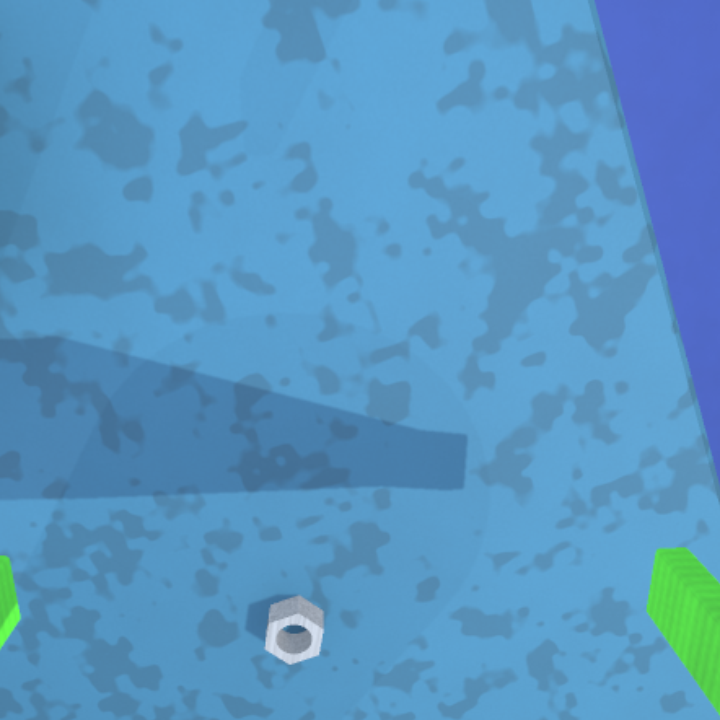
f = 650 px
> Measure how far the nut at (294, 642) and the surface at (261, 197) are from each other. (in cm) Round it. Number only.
10
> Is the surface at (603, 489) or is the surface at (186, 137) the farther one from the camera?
surface at (603, 489)
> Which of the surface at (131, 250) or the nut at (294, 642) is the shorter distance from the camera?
surface at (131, 250)
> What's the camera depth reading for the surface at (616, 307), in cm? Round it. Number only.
14
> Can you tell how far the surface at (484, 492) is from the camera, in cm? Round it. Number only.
15
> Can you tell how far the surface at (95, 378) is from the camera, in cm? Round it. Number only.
14
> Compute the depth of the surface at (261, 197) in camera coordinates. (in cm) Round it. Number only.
13
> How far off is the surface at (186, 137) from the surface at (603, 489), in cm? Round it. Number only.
12
